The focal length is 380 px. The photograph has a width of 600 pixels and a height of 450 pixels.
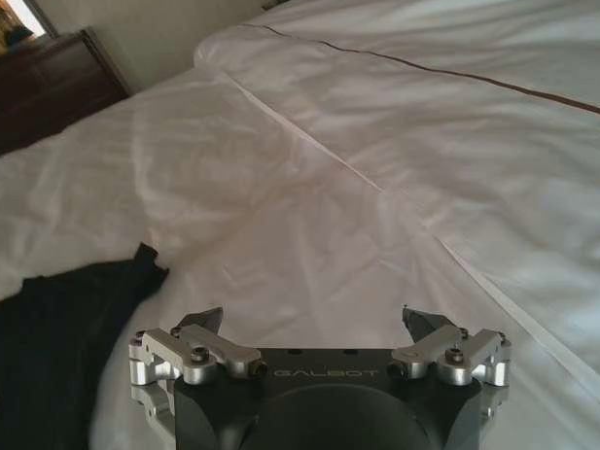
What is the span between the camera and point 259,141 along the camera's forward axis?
691 mm

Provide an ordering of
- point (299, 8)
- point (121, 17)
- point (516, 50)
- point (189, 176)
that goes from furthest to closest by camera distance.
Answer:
point (121, 17), point (299, 8), point (189, 176), point (516, 50)

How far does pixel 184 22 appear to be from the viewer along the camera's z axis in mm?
3140

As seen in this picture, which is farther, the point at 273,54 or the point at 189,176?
the point at 273,54

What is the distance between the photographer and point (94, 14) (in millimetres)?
2898

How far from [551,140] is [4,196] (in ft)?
3.934

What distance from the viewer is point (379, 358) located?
0.140m

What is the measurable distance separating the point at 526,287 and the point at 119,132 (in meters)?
1.109

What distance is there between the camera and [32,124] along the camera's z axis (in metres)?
2.658

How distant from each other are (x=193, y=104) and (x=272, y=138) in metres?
0.449

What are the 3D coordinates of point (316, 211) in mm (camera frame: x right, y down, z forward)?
(19, -16, 450)

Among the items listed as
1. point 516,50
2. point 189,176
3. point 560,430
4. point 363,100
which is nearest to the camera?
point 560,430

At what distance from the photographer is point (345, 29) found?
813mm

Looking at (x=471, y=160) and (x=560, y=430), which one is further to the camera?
(x=471, y=160)

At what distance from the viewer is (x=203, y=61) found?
141.3 cm

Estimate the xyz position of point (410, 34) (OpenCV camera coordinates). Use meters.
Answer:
(0.190, -0.327, 0.653)

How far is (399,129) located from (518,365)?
0.982 ft

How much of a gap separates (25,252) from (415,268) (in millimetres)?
695

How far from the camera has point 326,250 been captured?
1.299 feet

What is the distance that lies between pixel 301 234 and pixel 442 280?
0.550ft

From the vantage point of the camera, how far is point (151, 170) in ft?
2.456

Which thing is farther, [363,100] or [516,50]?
[363,100]

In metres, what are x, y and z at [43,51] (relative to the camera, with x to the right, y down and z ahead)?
(-1.715, -1.158, 2.507)
